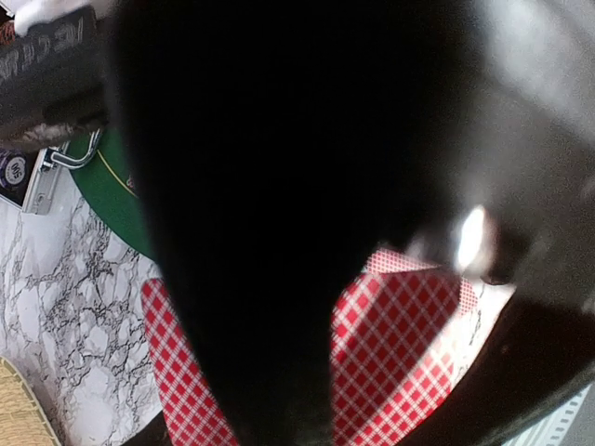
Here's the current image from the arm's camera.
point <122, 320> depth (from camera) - 8.9 inches
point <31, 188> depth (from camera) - 7.8 inches
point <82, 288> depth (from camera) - 8.9 inches
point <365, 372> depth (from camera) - 2.2 inches
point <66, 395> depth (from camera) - 8.7 inches
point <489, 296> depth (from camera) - 8.8 inches
